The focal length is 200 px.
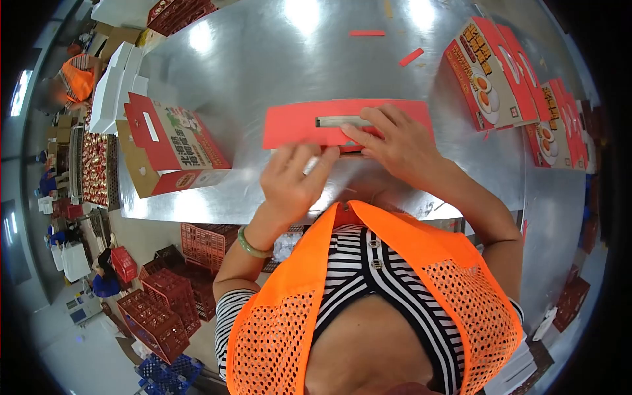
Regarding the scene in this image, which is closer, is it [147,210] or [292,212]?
[292,212]

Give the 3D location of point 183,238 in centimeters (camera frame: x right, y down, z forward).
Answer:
(-90.5, 32.8, 129.8)

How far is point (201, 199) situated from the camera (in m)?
0.627

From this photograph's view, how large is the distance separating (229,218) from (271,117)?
404 millimetres

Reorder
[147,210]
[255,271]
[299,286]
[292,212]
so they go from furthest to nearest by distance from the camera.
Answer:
[147,210] → [255,271] → [292,212] → [299,286]

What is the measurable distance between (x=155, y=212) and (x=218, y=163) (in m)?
0.434

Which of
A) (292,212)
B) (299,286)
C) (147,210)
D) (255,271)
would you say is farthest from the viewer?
(147,210)

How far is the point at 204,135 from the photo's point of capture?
0.568m

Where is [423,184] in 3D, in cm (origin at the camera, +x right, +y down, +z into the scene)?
(16.4, -1.3, 24.3)

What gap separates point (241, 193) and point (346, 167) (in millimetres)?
318

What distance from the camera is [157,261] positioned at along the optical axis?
132.5 cm

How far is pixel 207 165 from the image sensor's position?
1.600ft

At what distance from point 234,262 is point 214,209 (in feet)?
1.126

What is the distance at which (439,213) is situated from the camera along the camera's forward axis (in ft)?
1.572

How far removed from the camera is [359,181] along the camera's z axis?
531 millimetres

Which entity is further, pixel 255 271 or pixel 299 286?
pixel 255 271

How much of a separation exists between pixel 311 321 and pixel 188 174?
41.9cm

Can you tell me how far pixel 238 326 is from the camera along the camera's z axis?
192 mm

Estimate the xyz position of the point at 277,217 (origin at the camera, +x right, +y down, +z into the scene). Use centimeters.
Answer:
(-3.8, 3.3, 28.6)

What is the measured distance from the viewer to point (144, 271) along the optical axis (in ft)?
3.869

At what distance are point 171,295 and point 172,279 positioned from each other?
0.529ft

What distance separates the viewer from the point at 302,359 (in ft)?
0.463

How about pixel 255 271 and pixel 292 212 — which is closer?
pixel 292 212
